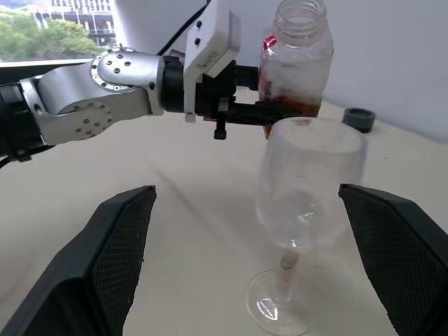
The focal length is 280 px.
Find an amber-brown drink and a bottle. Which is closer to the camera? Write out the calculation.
Amber-brown drink: pixel (309, 109), depth ≈ 26.1 cm
Bottle: pixel (294, 56), depth ≈ 22.4 cm
Comparison: 22.4 < 26.1
Closer to the camera: bottle
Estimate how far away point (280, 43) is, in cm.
22.2
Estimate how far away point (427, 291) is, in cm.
6.2
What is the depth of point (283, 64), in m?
0.229
